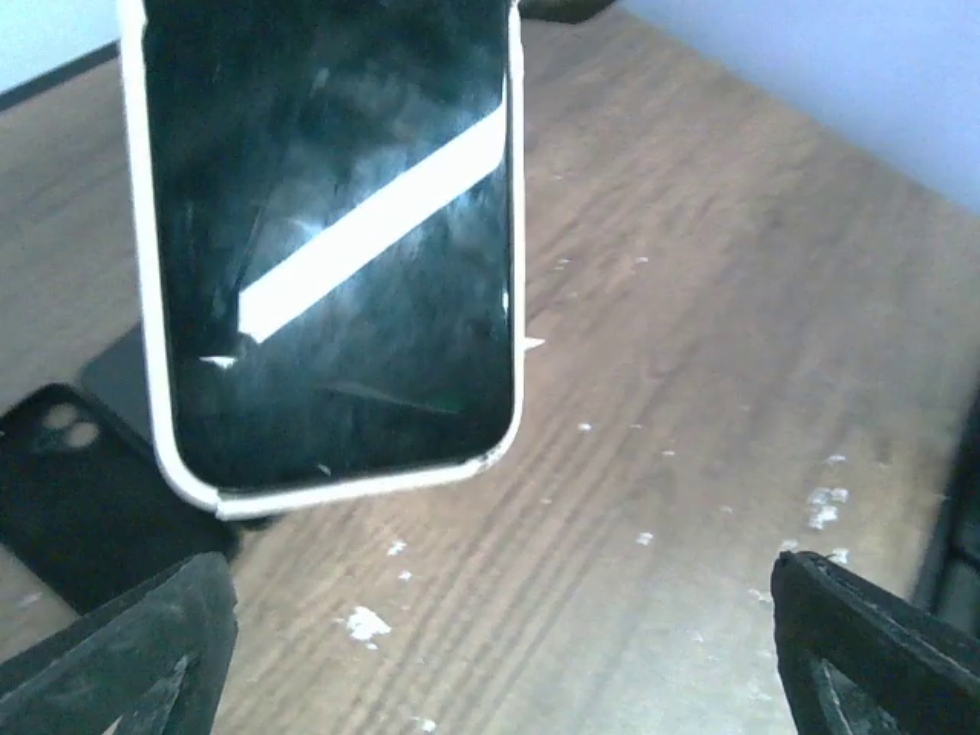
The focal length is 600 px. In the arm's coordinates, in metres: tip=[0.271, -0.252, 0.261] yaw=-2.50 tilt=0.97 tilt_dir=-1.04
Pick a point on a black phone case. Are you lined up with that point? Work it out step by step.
Black phone case: pixel (94, 519)
Where the gripper would land if it went straight down: (422, 680)
Gap right in the image ≈ -0.178 m
Gap up in the image ≈ 0.074 m
Image right, in the arm's axes = (cos(yaw), sin(yaw)) = (cos(-2.50), sin(-2.50)) = (-0.801, -0.598)
Image up, in the arm's axes = (-sin(yaw), cos(yaw)) = (0.598, -0.801)
Move = gap right × image right + gap up × image up = -0.178 × (-0.801, -0.598) + 0.074 × (0.598, -0.801) = (0.187, 0.047) m
Goal = tip + move = (0.271, -0.252) + (0.187, 0.047) = (0.458, -0.205) m
Length of the move = √(0.187² + 0.047²) = 0.193 m
Lined up (within 0.02 m)? 0.193 ≥ 0.02, so no
